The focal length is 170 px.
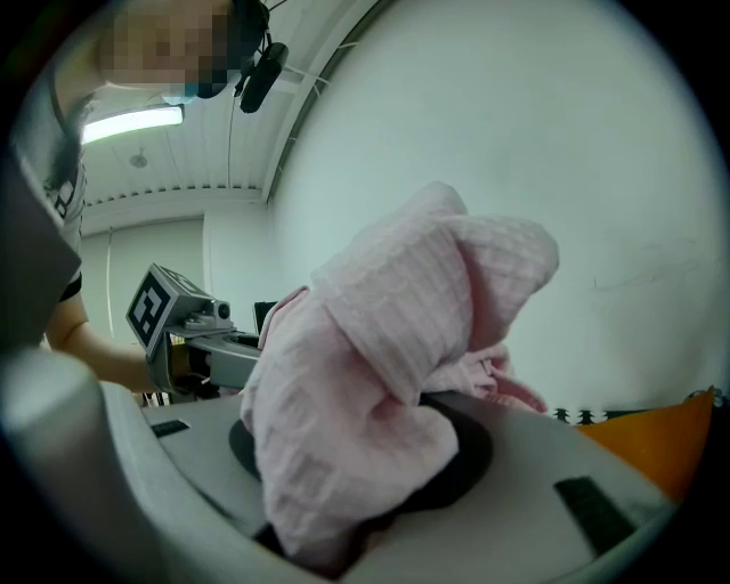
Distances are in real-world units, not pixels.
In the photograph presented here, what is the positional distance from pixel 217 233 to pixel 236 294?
0.875 metres

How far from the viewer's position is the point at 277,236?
6.679ft

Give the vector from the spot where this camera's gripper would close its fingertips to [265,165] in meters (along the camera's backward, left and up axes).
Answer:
(-1.533, 1.229, 1.571)

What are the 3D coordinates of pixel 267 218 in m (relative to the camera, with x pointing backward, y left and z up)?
(-2.155, 1.422, 1.037)

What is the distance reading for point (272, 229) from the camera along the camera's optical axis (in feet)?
7.134

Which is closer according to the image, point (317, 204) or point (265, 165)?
point (317, 204)

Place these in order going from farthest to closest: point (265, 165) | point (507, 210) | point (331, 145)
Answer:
point (265, 165), point (331, 145), point (507, 210)

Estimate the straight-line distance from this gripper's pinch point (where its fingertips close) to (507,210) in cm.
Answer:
59.5

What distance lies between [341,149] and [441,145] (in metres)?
0.625

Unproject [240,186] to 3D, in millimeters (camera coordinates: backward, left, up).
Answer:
(-1866, 1772, 1460)

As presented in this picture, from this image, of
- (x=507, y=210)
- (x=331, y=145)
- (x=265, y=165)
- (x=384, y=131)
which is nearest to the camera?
(x=507, y=210)

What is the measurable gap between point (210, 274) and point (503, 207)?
8.714ft

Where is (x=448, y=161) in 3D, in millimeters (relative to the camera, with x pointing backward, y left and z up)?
(-493, -288, 459)

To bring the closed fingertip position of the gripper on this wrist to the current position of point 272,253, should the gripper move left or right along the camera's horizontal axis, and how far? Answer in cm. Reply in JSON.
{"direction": "left", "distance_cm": 127.8}

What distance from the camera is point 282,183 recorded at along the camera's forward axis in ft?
5.680

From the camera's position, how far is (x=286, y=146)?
140.5cm

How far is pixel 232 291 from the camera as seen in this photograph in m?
1.795

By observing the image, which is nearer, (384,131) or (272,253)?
(384,131)

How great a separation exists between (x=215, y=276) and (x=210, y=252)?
0.325 metres

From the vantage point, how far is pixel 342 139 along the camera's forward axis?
0.822m

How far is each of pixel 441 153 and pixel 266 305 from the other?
5.271ft

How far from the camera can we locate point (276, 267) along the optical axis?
2.146m

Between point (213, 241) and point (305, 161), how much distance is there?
5.238 feet

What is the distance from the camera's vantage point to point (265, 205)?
2.161 meters

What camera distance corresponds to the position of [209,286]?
1661 millimetres
